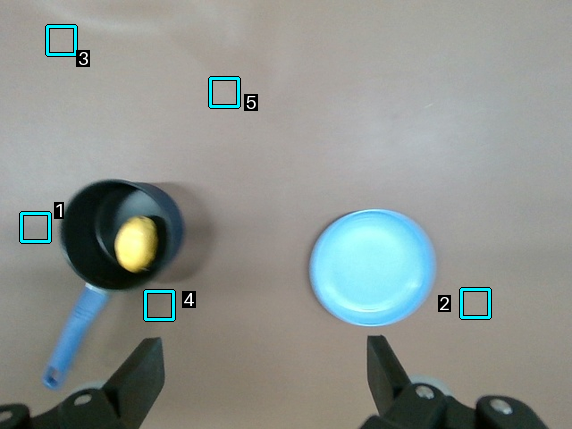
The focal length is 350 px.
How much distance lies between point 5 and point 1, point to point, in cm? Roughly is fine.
Estimated: 41 centimetres.
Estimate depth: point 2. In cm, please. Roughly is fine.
Maybe 60 centimetres.
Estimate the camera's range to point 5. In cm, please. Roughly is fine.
Depth: 57 centimetres.
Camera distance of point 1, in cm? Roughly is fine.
About 60 centimetres from the camera.
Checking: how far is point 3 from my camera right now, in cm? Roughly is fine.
The depth is 57 centimetres.
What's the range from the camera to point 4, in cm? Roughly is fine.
About 61 centimetres from the camera.
